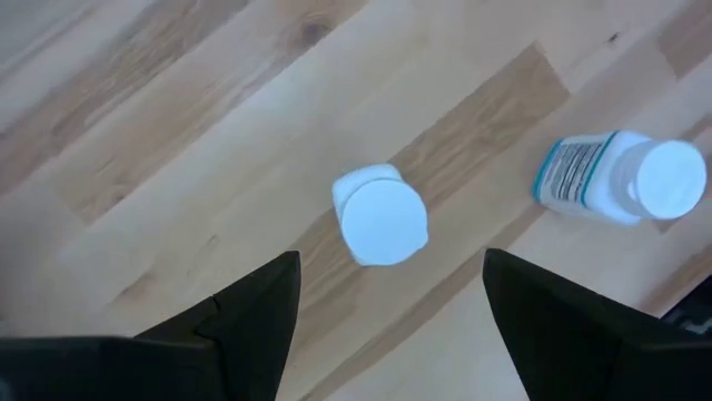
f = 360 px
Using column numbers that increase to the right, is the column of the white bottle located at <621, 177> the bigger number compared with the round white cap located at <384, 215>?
Yes.
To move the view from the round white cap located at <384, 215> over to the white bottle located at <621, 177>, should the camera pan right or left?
Right.
